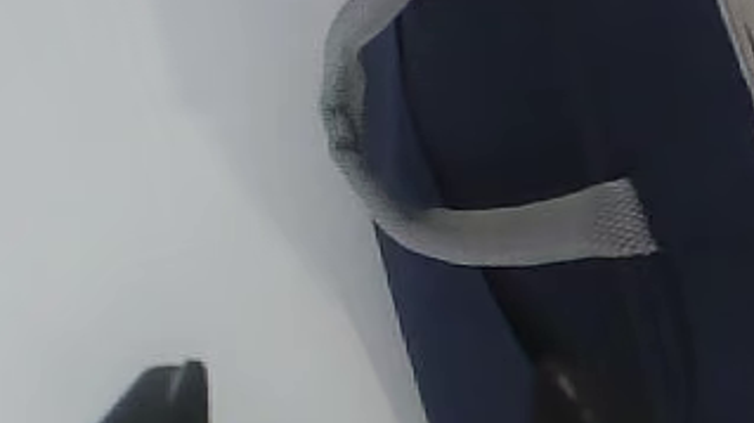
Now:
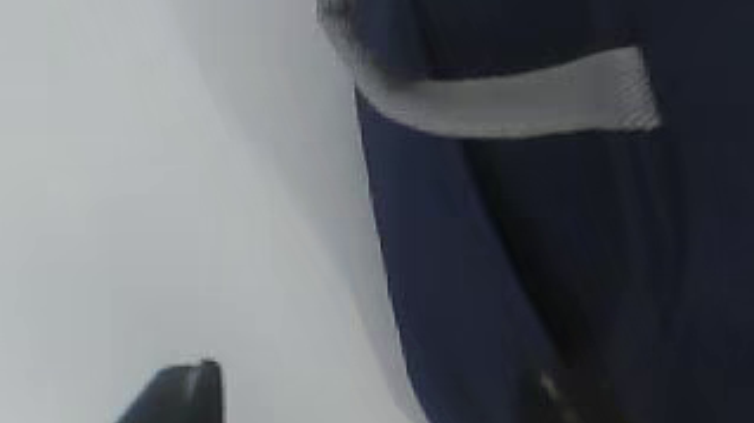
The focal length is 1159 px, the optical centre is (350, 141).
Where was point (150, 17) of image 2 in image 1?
[166, 114]
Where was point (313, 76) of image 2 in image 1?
[318, 168]
